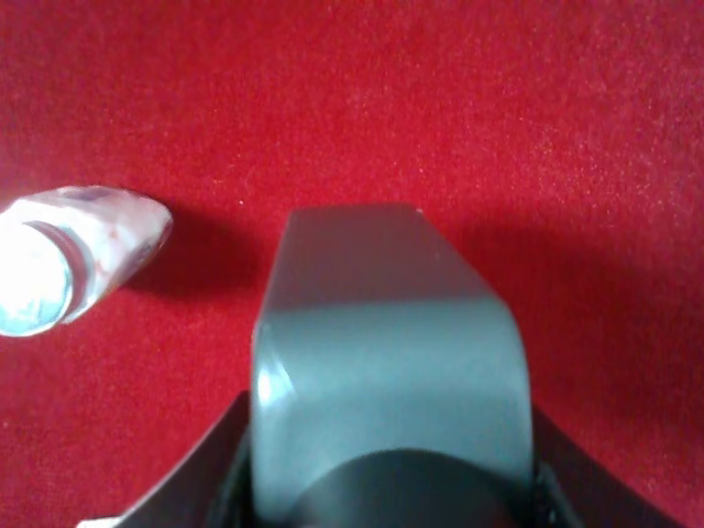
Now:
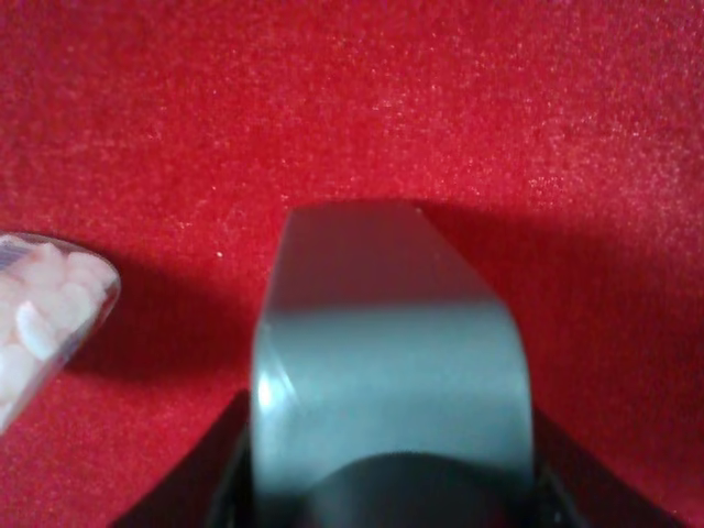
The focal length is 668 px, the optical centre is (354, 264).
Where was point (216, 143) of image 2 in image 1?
[241, 125]
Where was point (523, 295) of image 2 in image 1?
[452, 233]
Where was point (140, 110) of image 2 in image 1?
[191, 102]
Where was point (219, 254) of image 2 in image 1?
[241, 202]
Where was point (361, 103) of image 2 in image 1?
[339, 98]
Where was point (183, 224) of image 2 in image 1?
[216, 181]
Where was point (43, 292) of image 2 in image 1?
[131, 211]
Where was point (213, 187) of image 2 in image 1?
[238, 155]
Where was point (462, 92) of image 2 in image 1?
[406, 91]
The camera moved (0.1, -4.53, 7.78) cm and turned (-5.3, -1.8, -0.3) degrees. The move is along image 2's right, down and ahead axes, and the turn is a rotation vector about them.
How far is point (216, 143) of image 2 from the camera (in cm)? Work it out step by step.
Same point in image 1: (241, 125)
Lens distortion: small
Corrected for the turn = (241, 125) rotated by (5.3, 1.8, 0.3) degrees = (261, 59)
Shift in y = 59 − 143 = -84 px
Pixels from centre = 59 − 264 = -205 px
Depth = (focal length × move down − pixels from centre × move ahead) / shift = (668 × (-4.53) − (-205) × 7.78) / (-84) = (-3026.04 − (-1594.9)) / (-84) = -1431.14 / (-84) = 17.0 cm
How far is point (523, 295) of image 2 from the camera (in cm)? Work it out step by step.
Same point in image 1: (452, 233)
Lens distortion: small
Corrected for the turn = (452, 233) rotated by (5.3, 1.8, 0.3) degrees = (475, 171)
Shift in y = 171 − 295 = -124 px
Pixels from centre = 171 − 264 = -93 px
Depth = (focal length × move down − pixels from centre × move ahead) / shift = (668 × (-4.53) − (-93) × 7.78) / (-124) = (-3026.04 − (-723.54)) / (-124) = -2302.5 / (-124) = 18.6 cm
